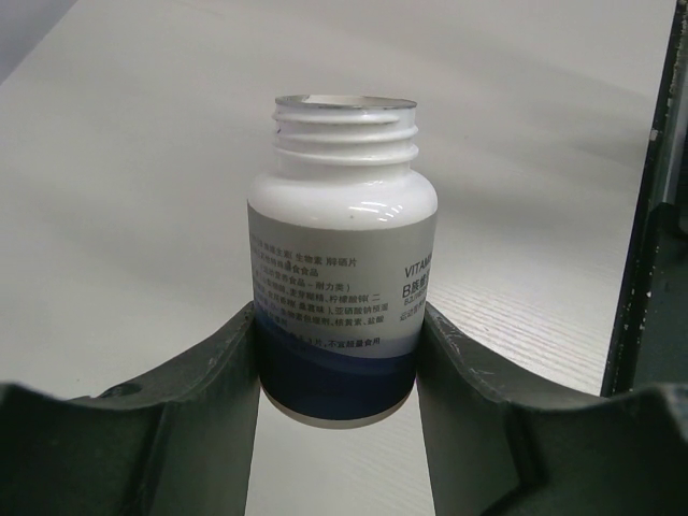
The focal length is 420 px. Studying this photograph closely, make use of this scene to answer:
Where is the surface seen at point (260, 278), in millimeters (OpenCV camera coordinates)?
(-22, 4, 108)

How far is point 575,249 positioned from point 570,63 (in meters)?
0.23

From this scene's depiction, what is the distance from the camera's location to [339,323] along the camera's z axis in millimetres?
101

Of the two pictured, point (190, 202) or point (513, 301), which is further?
point (190, 202)

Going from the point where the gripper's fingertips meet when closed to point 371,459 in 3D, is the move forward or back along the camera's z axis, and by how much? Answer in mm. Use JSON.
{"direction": "forward", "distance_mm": 177}

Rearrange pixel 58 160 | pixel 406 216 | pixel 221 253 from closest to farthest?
pixel 406 216
pixel 221 253
pixel 58 160

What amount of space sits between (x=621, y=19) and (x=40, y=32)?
69.5 centimetres

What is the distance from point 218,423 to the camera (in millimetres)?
93

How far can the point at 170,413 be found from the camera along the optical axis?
0.227 feet

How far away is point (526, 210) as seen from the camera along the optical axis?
0.40 m

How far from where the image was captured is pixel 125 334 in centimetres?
36.9

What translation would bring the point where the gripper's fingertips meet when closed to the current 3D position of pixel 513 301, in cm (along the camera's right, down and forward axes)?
(14.8, 1.8, 22.1)

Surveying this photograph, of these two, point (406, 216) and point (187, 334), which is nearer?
point (406, 216)

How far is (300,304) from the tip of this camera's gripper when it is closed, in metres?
0.05

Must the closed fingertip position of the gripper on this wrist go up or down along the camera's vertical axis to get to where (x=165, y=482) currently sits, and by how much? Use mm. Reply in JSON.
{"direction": "down", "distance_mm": 18}

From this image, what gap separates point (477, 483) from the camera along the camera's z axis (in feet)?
0.23

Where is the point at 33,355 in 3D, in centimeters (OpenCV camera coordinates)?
(-27.6, 8.2, 36.5)

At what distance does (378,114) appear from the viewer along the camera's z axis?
0.287 feet

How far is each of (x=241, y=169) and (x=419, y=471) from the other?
0.32 metres

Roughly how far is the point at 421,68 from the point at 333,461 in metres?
0.41

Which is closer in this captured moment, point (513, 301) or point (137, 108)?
point (513, 301)

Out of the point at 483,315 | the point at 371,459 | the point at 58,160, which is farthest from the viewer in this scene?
the point at 58,160

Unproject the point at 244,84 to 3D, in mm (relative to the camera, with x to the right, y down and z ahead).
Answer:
(-116, -199, 470)

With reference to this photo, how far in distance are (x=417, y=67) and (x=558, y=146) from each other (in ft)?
0.58

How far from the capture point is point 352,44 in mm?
486

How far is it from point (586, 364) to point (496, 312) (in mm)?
84

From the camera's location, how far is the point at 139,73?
48.2 centimetres
